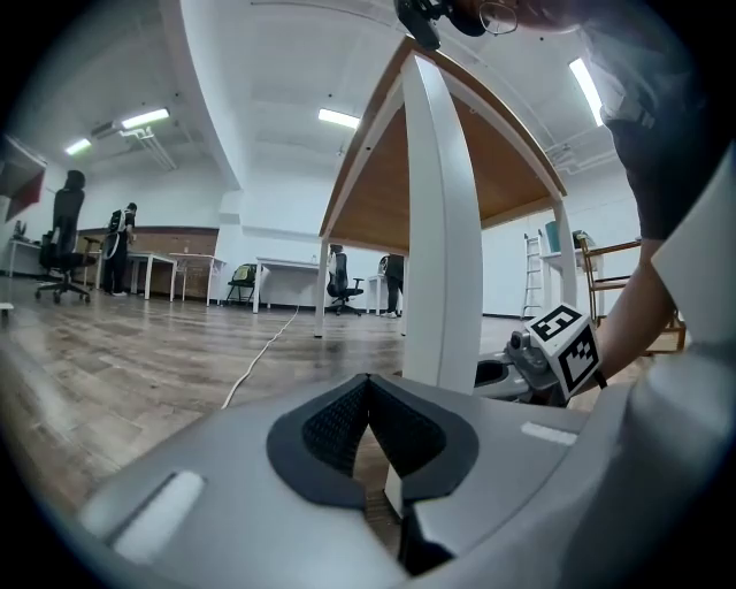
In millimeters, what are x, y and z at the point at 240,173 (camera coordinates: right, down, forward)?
(-2082, -1967, 2183)

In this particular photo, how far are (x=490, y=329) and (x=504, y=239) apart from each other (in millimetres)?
3024

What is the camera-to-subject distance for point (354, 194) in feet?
2.219

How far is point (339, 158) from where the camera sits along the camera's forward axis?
9.529 ft

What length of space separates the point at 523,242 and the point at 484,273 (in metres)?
1.223

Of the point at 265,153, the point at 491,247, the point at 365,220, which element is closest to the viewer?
the point at 365,220

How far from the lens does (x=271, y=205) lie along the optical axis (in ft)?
9.120

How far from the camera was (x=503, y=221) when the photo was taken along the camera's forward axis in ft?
2.203

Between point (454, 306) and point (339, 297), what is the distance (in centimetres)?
270.3

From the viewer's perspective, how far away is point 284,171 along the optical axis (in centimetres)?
281.8

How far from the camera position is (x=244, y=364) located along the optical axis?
1.723ft

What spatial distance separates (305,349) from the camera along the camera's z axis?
0.822 meters

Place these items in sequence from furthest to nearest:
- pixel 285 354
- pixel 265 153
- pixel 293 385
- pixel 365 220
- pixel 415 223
pixel 265 153, pixel 365 220, pixel 285 354, pixel 293 385, pixel 415 223

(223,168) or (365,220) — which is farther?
(223,168)

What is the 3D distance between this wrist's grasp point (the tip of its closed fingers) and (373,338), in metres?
1.112

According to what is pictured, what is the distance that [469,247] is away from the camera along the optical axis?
127mm

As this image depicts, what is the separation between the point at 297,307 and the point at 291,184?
7.713 feet

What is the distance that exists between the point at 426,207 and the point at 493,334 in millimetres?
1788

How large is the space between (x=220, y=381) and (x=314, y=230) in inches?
121.32

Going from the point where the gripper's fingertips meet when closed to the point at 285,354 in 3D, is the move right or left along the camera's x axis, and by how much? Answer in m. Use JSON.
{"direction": "left", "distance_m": 0.362}

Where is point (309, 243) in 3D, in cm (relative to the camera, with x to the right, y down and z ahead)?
(-106.0, -90.4, 311.3)

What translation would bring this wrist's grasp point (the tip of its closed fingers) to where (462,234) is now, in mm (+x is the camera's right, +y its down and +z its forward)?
(69, -99, 16)

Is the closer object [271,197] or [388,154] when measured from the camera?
[388,154]

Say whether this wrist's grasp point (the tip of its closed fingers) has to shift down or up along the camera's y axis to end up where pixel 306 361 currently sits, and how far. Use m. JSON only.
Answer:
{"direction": "down", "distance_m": 0.231}

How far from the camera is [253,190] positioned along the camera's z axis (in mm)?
2639

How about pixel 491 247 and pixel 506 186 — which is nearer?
pixel 506 186

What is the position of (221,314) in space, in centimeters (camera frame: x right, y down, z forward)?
(-150.9, 24.1, 149.8)
